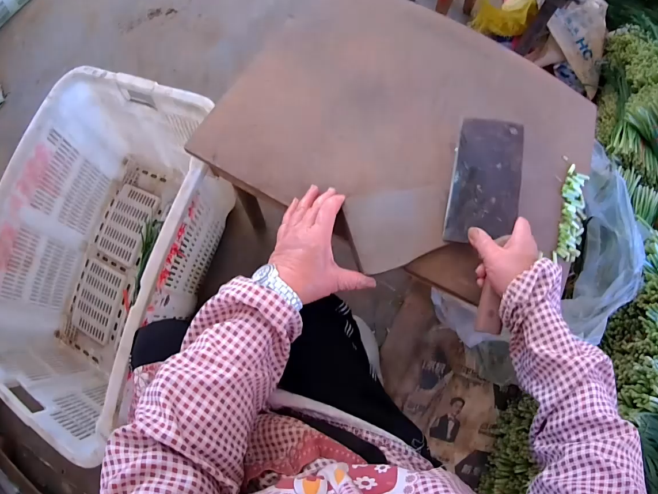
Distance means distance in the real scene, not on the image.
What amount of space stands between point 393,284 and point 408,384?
0.819 ft

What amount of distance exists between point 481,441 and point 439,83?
32.90 inches

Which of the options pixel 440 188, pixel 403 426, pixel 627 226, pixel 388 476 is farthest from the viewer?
pixel 627 226

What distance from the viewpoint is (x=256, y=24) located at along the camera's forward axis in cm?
95.9

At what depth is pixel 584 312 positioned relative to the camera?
0.584m

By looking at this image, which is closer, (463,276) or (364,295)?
(463,276)

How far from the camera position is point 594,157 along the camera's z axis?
0.647 metres

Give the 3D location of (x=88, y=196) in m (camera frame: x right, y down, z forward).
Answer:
(-0.673, -0.119, 0.809)

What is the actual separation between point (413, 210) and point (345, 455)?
307 mm

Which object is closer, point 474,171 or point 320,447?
point 320,447

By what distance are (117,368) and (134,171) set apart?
2.066ft

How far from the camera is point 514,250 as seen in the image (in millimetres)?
367

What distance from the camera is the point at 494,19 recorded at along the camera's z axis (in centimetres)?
96.8

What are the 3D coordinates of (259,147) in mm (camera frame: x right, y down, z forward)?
(-97, -132, 460)

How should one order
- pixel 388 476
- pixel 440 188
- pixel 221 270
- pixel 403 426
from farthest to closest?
1. pixel 221 270
2. pixel 440 188
3. pixel 403 426
4. pixel 388 476

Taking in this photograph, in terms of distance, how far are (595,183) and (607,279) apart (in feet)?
0.753

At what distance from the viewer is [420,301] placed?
0.836 meters

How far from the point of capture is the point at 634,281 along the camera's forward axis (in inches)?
19.77

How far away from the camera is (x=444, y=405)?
774 millimetres

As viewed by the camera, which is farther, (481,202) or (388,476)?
(481,202)

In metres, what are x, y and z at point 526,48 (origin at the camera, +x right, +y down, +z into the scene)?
(0.648, -0.657, 0.907)

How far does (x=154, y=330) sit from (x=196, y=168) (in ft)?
0.823

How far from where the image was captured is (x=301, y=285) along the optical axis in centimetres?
37.8
